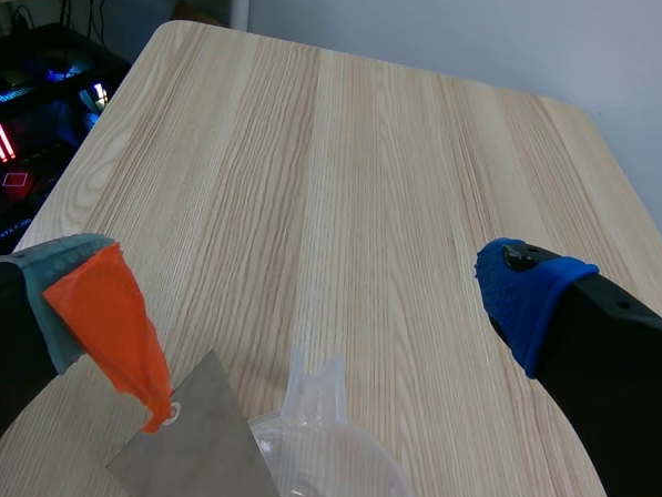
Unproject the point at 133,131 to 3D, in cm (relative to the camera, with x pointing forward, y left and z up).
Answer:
(40.8, 18.5, 11.0)

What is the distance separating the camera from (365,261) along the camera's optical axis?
1.199 feet

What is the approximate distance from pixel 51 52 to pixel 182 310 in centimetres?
83.2

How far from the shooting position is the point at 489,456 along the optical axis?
11.09 inches

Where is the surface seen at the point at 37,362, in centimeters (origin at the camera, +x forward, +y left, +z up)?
(8.9, 6.0, -2.3)

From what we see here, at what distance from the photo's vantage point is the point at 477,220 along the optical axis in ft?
1.39

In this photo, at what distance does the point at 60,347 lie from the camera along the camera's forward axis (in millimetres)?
93

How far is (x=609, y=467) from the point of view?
7.5 cm

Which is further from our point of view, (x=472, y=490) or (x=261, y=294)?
(x=261, y=294)

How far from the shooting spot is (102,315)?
9.4 cm

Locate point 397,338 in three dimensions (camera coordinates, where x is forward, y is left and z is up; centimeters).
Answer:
(32.4, -5.0, -6.7)

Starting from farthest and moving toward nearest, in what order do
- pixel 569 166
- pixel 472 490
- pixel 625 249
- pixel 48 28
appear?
pixel 48 28 > pixel 569 166 > pixel 625 249 > pixel 472 490

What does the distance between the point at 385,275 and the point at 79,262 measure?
0.28 metres

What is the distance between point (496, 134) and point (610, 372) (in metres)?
0.51

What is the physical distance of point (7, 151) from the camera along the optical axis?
0.92 meters

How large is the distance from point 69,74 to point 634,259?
967 millimetres

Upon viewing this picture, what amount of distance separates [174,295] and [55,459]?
11.7 cm

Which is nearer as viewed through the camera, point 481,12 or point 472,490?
point 472,490

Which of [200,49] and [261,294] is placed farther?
[200,49]

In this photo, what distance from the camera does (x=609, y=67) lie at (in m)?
0.57

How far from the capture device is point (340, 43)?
79.6 cm

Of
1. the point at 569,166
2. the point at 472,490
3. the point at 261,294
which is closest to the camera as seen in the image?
the point at 472,490
